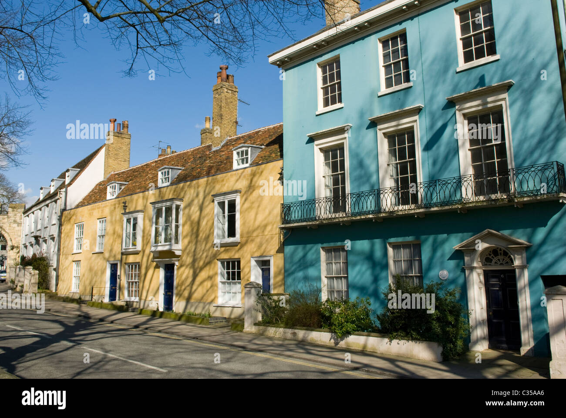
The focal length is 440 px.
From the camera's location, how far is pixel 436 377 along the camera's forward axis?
970 centimetres

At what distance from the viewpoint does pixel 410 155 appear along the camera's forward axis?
577 inches

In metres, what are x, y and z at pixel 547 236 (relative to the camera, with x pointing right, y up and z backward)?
(6.96, -0.73, -11.45)

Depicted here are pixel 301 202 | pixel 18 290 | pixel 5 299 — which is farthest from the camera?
pixel 18 290

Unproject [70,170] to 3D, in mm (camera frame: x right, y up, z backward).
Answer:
(-16709, 3033, -34250)

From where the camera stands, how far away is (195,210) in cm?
2252

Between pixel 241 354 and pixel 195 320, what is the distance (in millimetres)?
7573

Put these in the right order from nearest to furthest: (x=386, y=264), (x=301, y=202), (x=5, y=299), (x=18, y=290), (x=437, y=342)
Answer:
(x=437, y=342) < (x=386, y=264) < (x=301, y=202) < (x=5, y=299) < (x=18, y=290)

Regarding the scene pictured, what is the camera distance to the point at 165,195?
24562 millimetres

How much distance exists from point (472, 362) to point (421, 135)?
23.0ft

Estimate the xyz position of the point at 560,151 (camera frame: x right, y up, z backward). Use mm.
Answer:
(7352, 1516, -11523)

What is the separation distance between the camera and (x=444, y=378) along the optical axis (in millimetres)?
9641

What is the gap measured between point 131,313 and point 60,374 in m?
13.6

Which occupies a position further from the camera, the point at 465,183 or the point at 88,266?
the point at 88,266

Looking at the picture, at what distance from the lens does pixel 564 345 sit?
9070 millimetres

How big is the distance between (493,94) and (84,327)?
1687 cm

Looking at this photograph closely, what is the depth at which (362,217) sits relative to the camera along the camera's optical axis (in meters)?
14.9

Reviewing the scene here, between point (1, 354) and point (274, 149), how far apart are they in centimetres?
1292

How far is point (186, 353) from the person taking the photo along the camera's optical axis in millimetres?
12008

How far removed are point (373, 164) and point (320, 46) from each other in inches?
227

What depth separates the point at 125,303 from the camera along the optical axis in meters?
25.6
